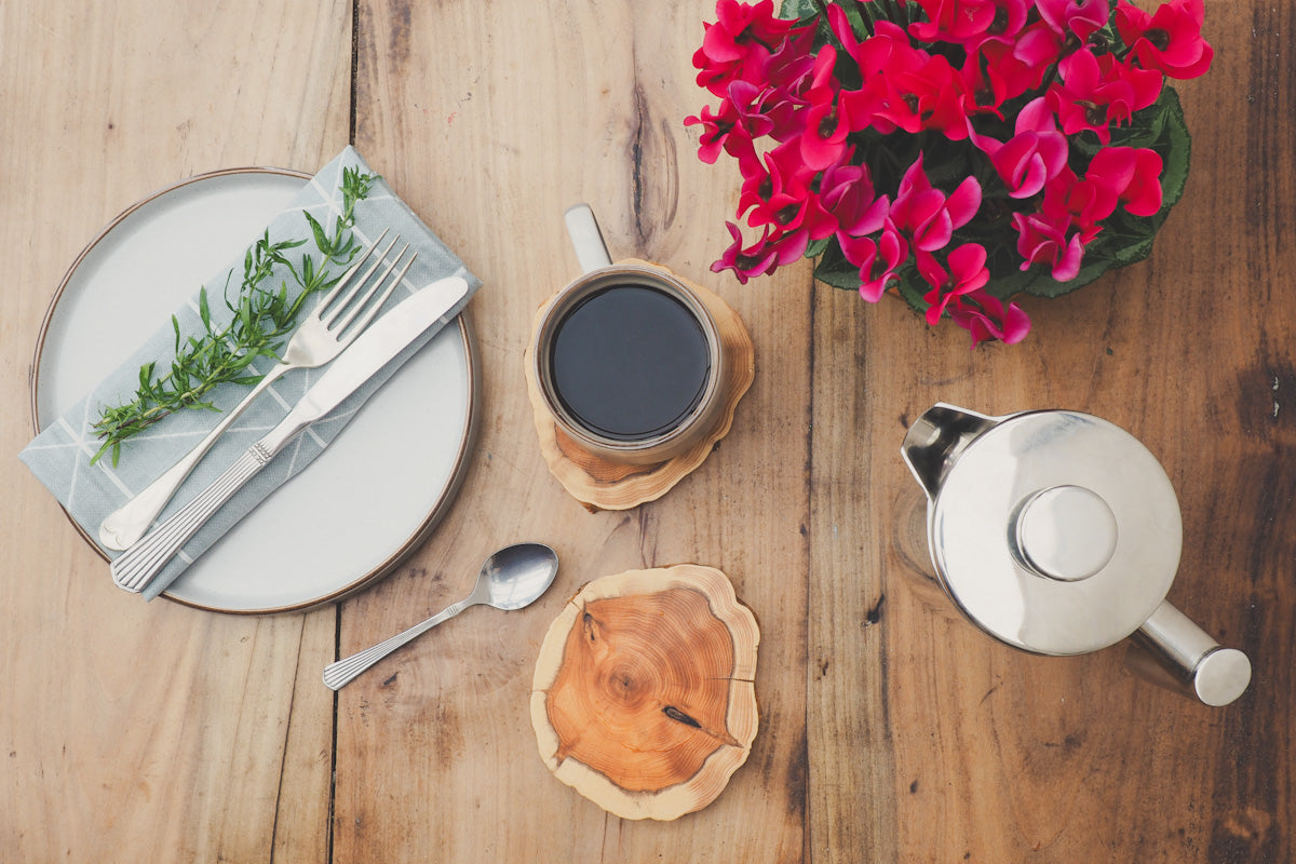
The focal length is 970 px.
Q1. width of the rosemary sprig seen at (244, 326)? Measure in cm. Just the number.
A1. 4.7

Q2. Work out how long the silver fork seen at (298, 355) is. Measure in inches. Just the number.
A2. 8.1

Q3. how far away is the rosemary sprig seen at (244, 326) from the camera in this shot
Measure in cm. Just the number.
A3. 45.7

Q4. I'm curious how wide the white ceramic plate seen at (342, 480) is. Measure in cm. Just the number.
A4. 21.5

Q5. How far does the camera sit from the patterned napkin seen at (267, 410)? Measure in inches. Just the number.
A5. 18.5

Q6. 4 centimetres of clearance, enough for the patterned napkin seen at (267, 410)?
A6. no

